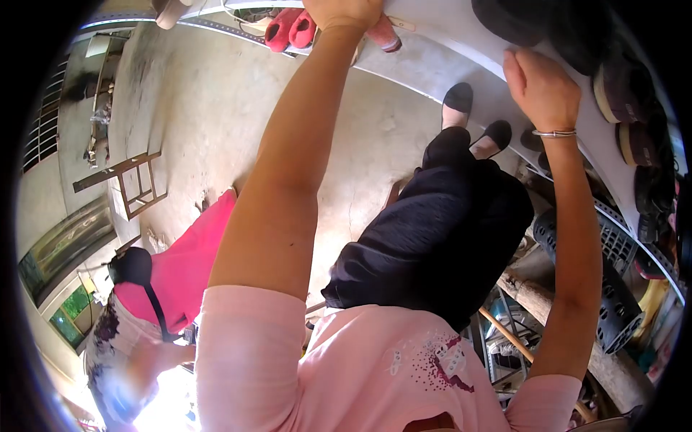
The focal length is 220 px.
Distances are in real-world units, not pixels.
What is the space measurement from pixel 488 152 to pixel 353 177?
582mm

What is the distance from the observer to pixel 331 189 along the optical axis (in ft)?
3.428

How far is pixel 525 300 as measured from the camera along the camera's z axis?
0.652 m

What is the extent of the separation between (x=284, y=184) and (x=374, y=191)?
850 millimetres

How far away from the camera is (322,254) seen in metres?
1.220

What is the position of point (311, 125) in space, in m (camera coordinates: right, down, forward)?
(-0.036, -0.085, 0.167)

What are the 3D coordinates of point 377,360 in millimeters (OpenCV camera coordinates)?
(24, 145, 215)

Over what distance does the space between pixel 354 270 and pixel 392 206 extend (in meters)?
0.149

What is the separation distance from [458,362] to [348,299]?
27.6 cm

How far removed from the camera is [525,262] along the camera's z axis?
3.076ft

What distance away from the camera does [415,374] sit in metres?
0.180

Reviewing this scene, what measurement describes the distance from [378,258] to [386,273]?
38 millimetres

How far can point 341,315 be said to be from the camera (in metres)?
0.380

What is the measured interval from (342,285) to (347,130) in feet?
2.282

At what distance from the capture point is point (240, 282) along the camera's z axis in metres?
0.135

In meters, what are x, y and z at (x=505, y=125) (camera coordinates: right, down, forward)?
(0.464, -0.323, 0.516)

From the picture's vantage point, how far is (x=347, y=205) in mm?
1047

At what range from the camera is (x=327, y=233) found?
1.155 metres
